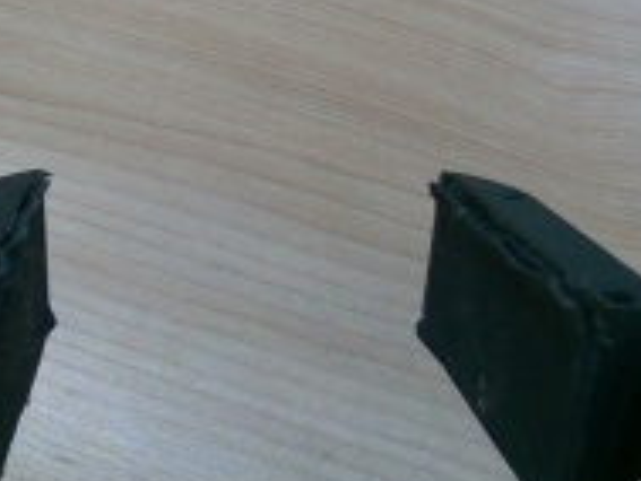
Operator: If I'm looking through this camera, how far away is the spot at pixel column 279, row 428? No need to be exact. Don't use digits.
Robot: Seven inches.
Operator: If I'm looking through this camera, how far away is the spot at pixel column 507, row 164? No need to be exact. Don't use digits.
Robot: Eight inches.
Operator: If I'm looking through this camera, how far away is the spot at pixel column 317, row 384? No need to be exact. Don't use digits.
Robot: Seven inches.
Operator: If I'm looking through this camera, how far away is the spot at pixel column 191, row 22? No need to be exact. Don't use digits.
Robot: Nine inches.
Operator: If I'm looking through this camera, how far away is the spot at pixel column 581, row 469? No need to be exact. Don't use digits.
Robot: Three inches.
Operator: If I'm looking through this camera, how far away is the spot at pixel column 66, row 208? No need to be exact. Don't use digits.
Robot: Seven inches.
